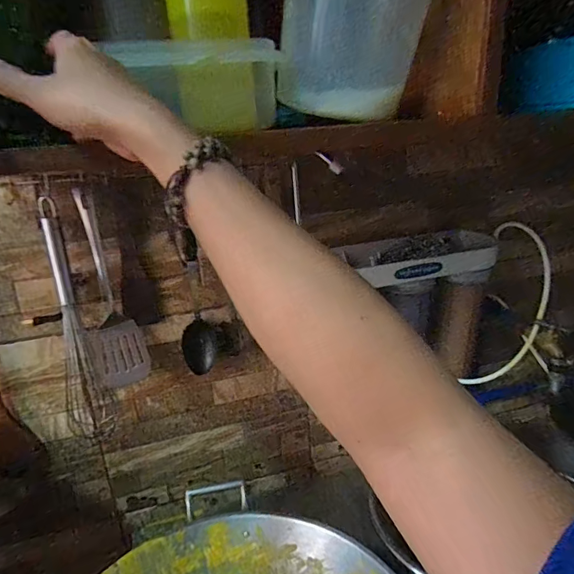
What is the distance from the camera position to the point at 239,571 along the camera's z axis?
600mm

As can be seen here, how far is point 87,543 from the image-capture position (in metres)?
0.756

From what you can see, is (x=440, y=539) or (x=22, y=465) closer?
(x=440, y=539)

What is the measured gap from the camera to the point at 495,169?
0.715 m

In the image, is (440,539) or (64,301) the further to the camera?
(64,301)

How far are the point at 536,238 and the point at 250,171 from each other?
1.586 feet

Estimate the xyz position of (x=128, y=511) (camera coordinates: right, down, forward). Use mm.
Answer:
(-309, 435, 805)

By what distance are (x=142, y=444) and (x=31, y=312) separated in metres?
0.317

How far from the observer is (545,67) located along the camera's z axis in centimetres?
56.6

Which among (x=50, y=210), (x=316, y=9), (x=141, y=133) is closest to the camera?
(x=141, y=133)

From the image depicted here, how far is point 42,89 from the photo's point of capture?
235 mm

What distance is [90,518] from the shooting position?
76.9 centimetres

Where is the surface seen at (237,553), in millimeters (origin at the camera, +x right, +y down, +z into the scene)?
(-72, 385, 607)

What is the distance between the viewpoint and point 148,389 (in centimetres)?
72.7

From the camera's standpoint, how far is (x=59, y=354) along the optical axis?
65.8 cm

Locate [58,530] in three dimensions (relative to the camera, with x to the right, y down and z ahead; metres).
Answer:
(-0.404, 0.430, 0.729)

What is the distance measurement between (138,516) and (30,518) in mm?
189

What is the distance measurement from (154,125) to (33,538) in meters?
0.788

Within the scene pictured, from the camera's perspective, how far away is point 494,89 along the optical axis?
0.641m

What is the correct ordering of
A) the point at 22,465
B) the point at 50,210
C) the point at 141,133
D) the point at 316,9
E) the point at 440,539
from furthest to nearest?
the point at 22,465, the point at 50,210, the point at 316,9, the point at 141,133, the point at 440,539

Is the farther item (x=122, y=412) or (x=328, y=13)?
(x=122, y=412)

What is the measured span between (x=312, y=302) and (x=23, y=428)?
703 millimetres

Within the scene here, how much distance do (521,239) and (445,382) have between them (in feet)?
2.036
